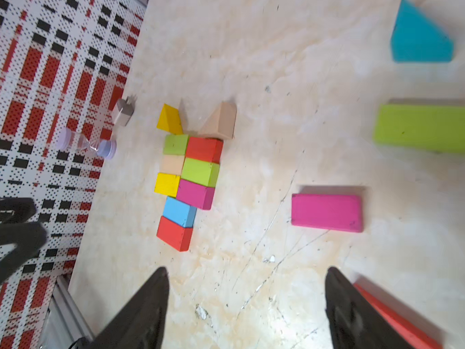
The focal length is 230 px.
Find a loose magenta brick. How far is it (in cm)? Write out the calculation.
Position in the image: (326, 212)
Endpoints: (291, 211), (361, 214)
Apparent size = √((361 - 291)² + (214 - 211)²) = 70 px
True size ≈ 6.0 cm
Distance from the camera = focal length × true size / apparent size = 230 × 6.0 / 70 = 19.7 cm
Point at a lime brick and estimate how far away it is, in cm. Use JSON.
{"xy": [425, 128], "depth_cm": 17.1}
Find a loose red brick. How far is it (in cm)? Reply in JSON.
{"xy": [402, 319], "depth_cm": 16.2}
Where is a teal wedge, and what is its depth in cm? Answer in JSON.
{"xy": [417, 36], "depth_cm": 17.5}
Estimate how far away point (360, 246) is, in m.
0.193
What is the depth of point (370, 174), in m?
0.201
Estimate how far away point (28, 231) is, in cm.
14.7
